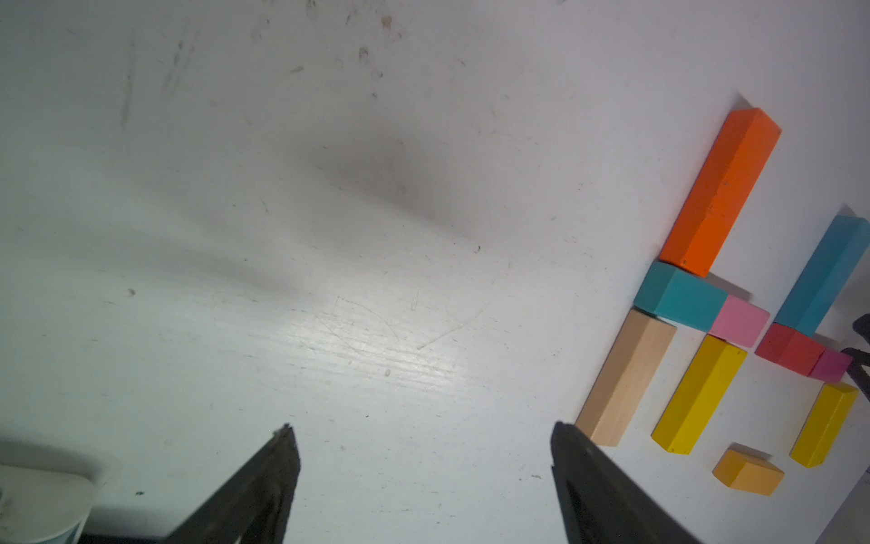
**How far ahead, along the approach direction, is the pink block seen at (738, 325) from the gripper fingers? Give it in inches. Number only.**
4.4

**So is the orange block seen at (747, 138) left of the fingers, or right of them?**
right

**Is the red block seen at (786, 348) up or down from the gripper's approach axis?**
down

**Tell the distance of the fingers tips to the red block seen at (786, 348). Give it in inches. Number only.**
12.5

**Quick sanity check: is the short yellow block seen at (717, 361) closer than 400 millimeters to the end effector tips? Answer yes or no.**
Yes.

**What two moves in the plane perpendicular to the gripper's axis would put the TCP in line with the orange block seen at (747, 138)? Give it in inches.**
right: 6.9 / up: 2.8

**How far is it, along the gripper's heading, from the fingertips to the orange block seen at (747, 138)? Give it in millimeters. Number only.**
117

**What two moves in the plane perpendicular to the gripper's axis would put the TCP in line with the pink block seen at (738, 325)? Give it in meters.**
right: 0.216 / down: 0.042

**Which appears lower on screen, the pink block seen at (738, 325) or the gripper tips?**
The gripper tips.

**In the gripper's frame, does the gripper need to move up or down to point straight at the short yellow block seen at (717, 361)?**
down

